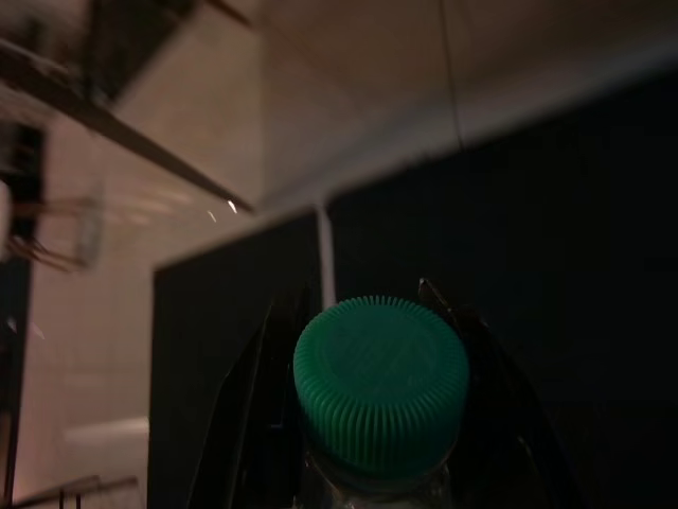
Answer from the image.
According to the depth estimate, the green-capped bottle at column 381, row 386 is 2.5 inches from the camera.
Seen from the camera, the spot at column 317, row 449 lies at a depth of 2.5 inches.
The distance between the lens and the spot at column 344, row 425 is 2.4 inches.
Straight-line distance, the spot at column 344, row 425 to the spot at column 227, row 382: 0.9 inches.
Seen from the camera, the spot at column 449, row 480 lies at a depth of 2.8 inches.
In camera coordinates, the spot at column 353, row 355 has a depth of 2.7 inches.
